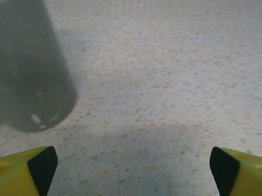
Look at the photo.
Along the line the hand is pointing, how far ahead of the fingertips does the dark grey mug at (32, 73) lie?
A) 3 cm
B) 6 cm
A
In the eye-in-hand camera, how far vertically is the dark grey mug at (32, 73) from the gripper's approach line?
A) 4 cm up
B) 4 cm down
A
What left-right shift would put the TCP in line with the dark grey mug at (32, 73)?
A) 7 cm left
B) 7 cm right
A
